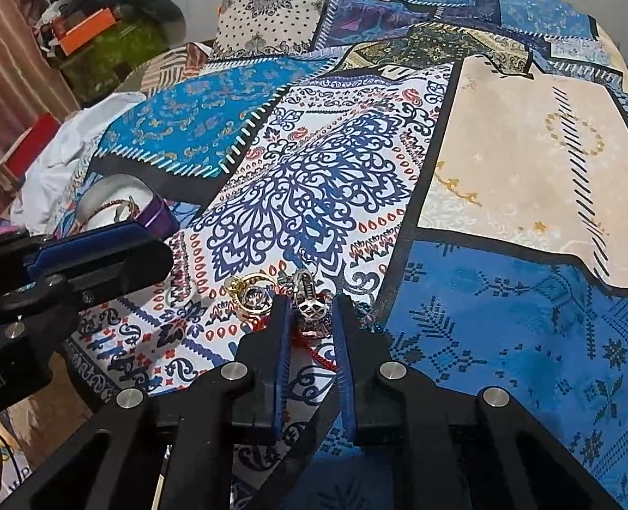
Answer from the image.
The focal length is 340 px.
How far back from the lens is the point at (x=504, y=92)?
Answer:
approximately 21.7 centimeters
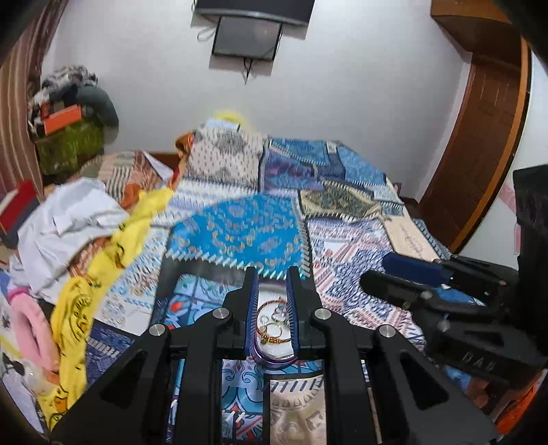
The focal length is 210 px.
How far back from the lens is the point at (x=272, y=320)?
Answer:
approximately 21.6 centimeters
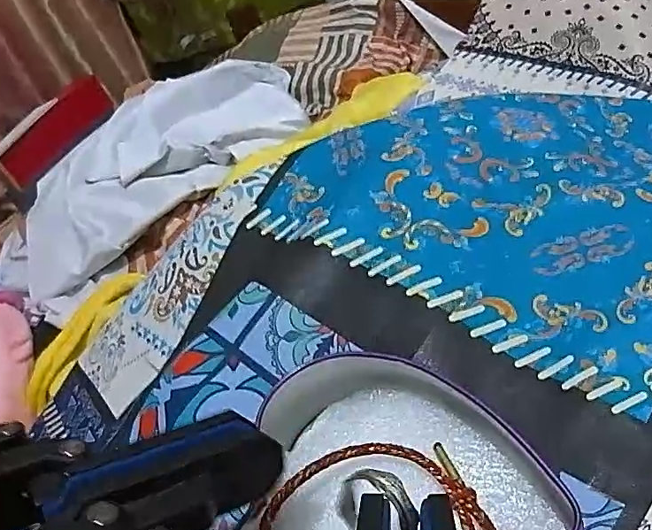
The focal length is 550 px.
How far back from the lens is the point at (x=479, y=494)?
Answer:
approximately 13.2 centimeters
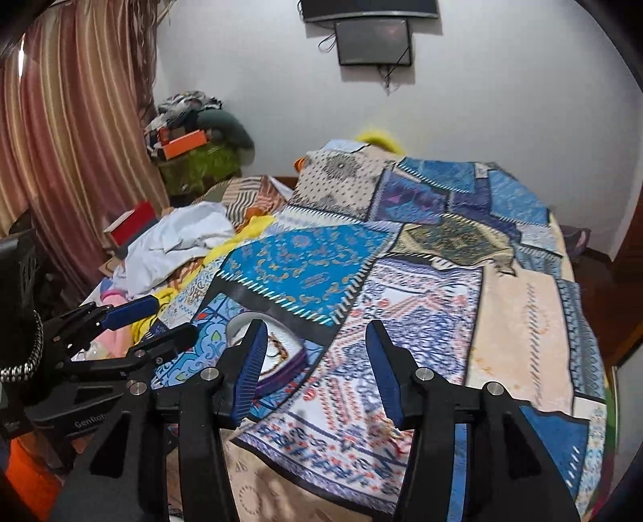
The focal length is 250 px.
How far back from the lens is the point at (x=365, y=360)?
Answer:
approximately 22.2 centimeters
